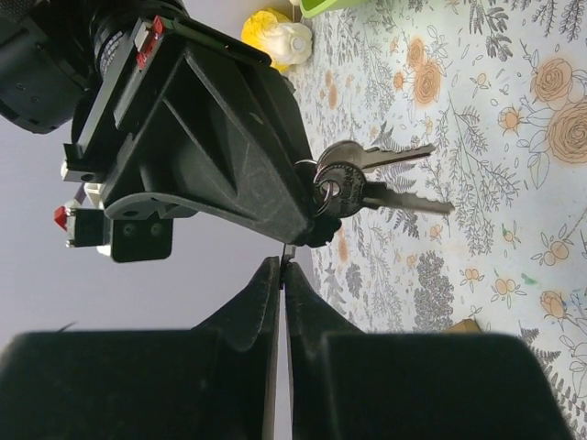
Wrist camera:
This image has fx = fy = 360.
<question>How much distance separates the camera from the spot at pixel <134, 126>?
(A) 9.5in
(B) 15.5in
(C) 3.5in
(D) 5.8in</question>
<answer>D</answer>
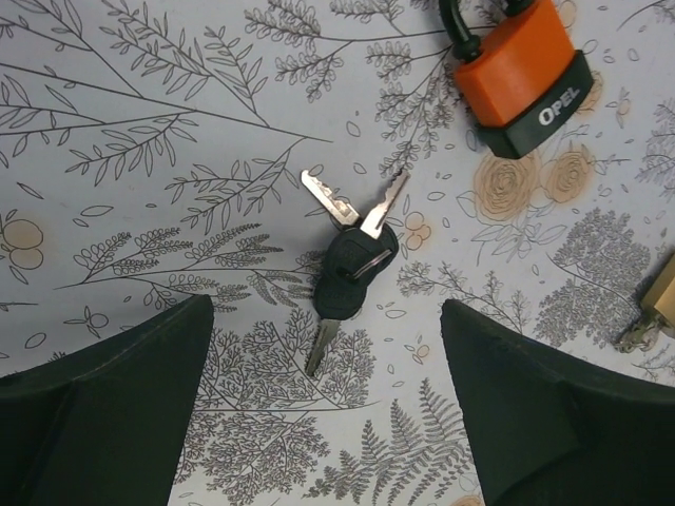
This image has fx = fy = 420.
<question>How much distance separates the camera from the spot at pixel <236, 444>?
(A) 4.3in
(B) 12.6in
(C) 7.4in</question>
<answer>C</answer>
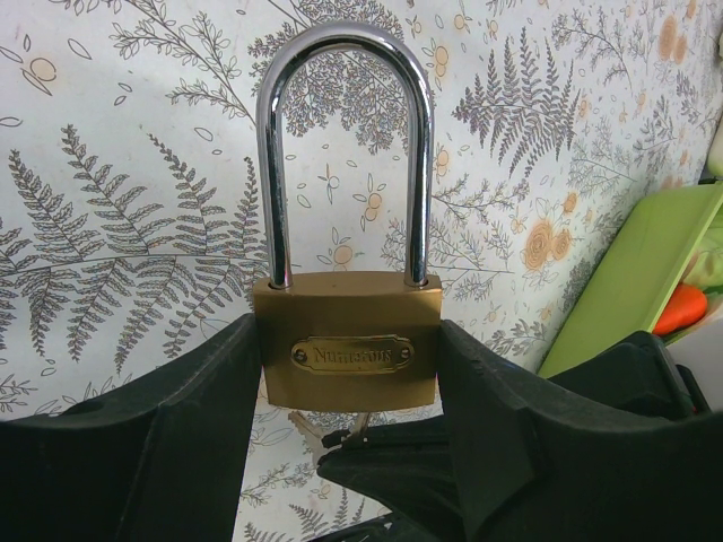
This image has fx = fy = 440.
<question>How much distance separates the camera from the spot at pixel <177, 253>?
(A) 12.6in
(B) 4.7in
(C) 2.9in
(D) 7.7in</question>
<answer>D</answer>
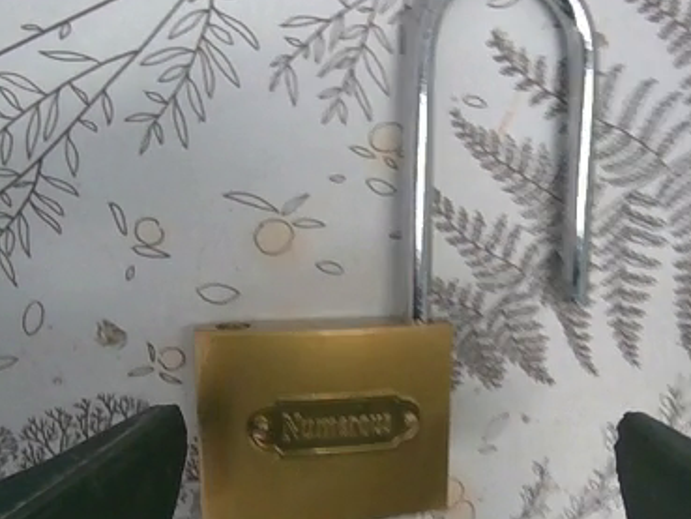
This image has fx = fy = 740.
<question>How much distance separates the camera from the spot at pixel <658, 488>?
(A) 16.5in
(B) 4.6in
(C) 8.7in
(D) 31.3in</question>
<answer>B</answer>
